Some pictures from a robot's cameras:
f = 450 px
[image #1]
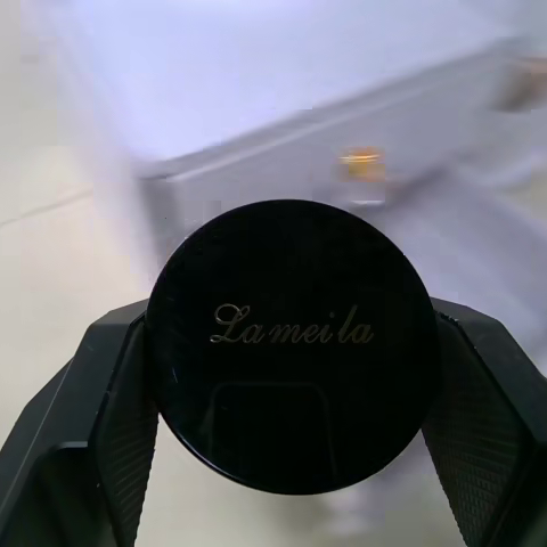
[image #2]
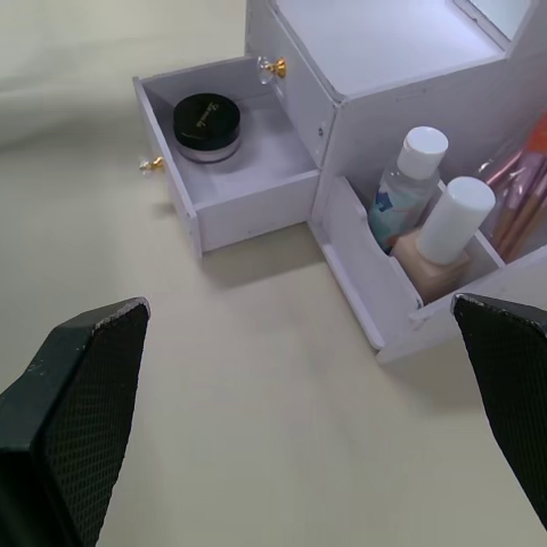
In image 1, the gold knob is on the right.
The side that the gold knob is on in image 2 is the left.
